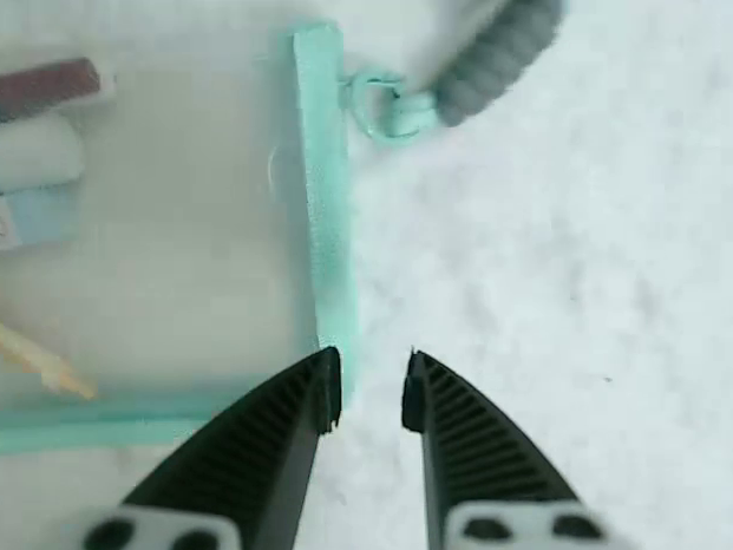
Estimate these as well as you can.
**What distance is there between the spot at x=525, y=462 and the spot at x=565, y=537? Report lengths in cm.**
2.0 centimeters

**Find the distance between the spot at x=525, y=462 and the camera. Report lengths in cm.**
9.3 centimeters

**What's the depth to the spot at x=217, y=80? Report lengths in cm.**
17.2 centimeters

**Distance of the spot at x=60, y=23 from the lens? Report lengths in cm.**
16.8 centimeters

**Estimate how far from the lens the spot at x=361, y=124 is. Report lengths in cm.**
16.9 centimeters

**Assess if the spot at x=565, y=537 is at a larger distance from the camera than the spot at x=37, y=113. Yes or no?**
no

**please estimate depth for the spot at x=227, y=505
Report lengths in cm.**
8.2 centimeters

